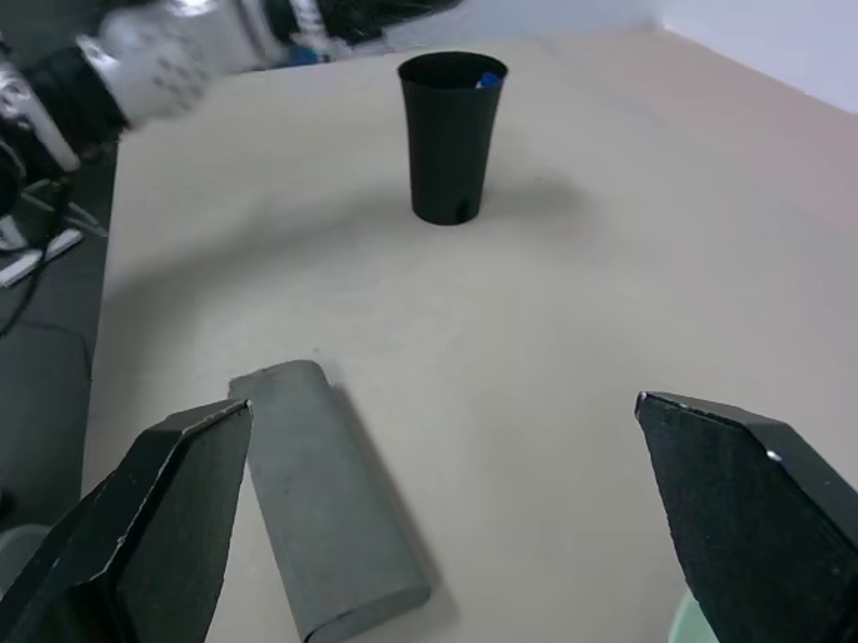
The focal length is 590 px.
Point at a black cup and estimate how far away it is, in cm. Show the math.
Position in the image: (445, 185)
Opposite edges: (453, 52), (453, 224)
Size in pixels = 224 - 52 = 172 px
True size ~ 12.9 cm
Depth = focal length * true size / size in pixels = 590 * 12.9 / 172 = 44.2 cm
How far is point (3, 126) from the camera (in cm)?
31.8
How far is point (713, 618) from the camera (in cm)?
8.2
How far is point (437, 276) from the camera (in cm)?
39.2
